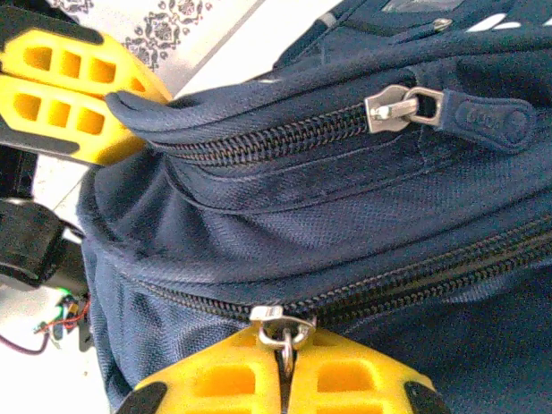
Is point column 138, row 258 further away from the camera than point column 233, row 60? Yes or no?
=> no
From this vantage point, how far off is point column 431, row 350 in inches?
=> 4.2 inches
What is the distance between point column 339, row 276 and point column 233, row 60, measured point to point in inches?
=> 21.4 inches
